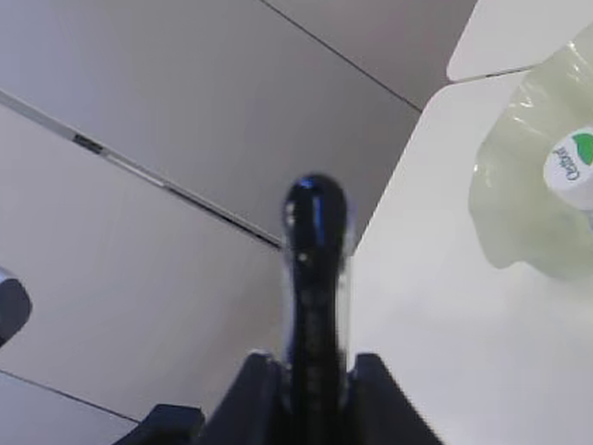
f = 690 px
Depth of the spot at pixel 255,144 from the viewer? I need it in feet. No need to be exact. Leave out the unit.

4

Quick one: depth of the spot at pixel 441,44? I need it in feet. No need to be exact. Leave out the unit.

5

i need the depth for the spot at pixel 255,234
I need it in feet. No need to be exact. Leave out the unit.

4

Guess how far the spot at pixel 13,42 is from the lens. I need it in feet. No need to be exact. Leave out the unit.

4

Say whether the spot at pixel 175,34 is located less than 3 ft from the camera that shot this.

no

